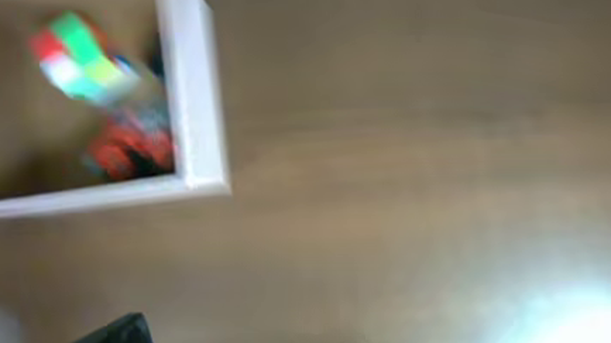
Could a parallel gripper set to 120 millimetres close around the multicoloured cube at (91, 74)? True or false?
true
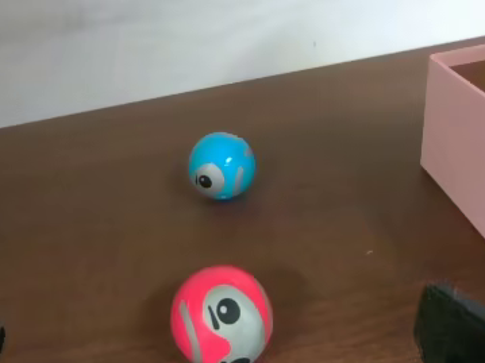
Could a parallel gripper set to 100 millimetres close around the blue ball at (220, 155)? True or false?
true
